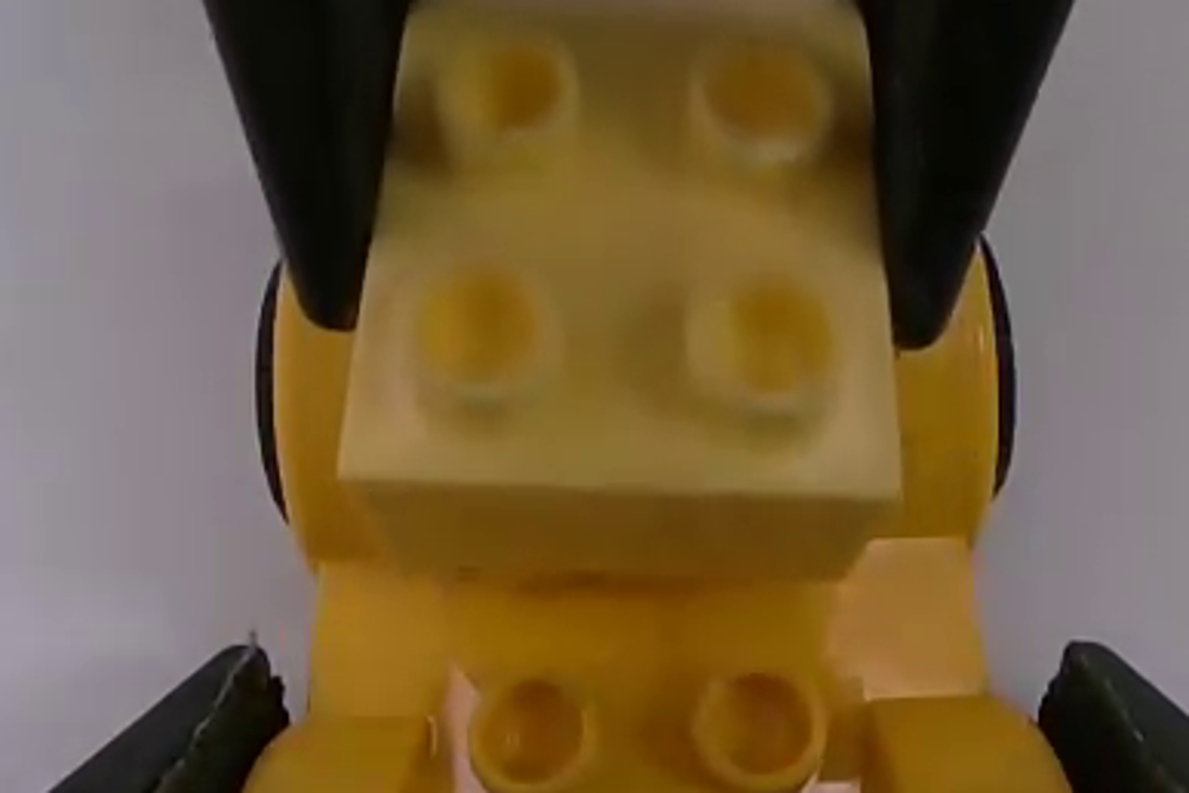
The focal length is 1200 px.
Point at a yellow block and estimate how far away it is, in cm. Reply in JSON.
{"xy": [622, 348], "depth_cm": 7.4}
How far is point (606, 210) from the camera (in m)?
0.08
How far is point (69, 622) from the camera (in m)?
0.11
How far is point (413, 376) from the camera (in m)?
0.07
